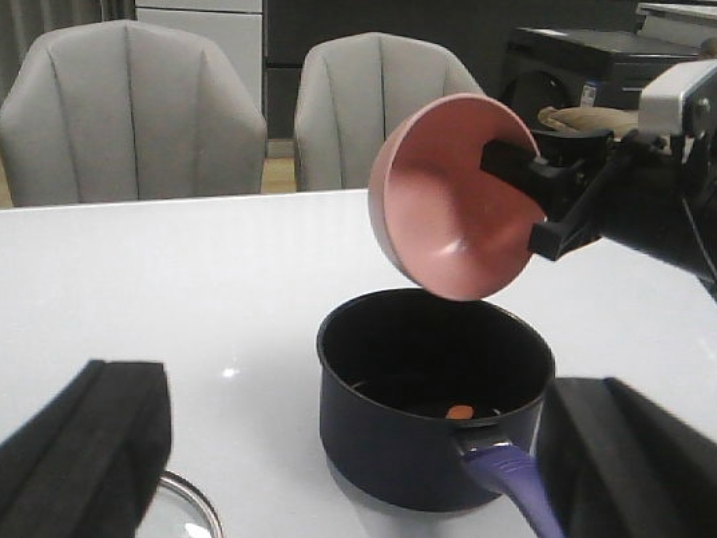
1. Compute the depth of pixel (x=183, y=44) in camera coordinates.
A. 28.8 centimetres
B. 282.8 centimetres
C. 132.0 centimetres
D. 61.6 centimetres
C.
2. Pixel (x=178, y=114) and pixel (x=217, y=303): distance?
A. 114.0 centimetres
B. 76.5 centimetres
B.
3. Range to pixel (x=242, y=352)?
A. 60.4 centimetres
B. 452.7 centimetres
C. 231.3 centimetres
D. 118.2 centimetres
A.
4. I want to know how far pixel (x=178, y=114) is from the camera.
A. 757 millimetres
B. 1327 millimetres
B.
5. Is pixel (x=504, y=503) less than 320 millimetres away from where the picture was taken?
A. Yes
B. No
B.
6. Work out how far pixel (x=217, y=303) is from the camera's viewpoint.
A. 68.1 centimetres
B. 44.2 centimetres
A.
